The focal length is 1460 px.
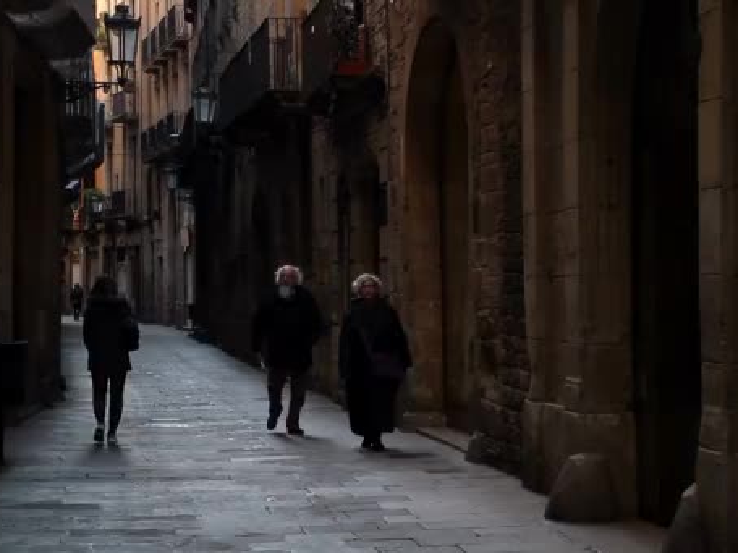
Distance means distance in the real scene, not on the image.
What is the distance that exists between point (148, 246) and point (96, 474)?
40556 mm

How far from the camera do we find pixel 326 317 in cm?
1926

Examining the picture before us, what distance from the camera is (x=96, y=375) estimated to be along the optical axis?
42.5 feet

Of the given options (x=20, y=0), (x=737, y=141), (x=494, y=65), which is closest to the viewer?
(x=737, y=141)

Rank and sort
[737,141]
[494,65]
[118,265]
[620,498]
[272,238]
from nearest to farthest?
[737,141] < [620,498] < [494,65] < [272,238] < [118,265]

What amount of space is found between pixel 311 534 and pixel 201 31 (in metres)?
28.2

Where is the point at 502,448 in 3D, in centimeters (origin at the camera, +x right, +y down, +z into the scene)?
(99, 128, 1081)

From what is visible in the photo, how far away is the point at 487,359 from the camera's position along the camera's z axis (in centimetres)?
1137

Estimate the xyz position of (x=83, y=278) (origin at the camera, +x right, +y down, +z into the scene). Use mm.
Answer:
(-13429, 114, 68764)

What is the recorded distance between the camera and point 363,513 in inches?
349

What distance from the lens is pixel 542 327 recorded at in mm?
9867

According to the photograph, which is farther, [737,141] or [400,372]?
[400,372]

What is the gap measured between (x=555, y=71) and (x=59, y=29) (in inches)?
317

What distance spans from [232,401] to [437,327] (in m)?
4.49

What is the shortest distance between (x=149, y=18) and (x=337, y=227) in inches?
1338

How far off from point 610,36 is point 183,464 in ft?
16.2

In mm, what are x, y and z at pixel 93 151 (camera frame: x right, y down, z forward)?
(-5123, -2329, 27155)

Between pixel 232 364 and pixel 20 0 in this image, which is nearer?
pixel 20 0

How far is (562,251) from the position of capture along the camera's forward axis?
31.4 feet

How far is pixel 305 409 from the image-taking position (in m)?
17.2

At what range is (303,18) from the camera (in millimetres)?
19968

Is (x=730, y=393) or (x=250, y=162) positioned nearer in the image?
(x=730, y=393)

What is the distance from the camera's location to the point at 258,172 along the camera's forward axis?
25609 mm
